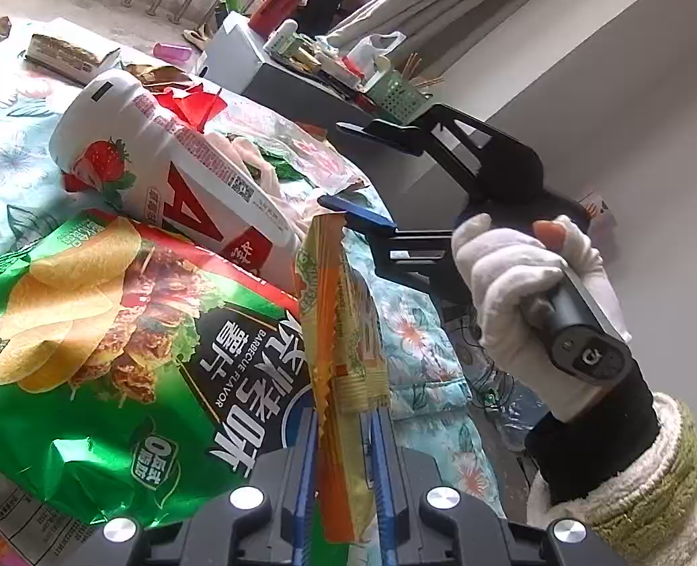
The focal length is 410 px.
Please tell me the depth of the white strawberry drink bottle at pixel 161,173 as seen from the camera.
Answer:
7.6 in
If I'm looking through this camera, how far away is the green chip bag at pixel 89,364?
Answer:
4.7 in
Measured from the camera, is the yellow-orange snack wrapper at pixel 338,322 farther than the cluttered grey desk at pixel 303,84?
Answer:
No
Would you say the spot at 415,423 is behind the spot at 456,365, depth-wise, from the camera's view?
Answer:
No
The spot at 460,203 — depth?
Answer:
62.8 in
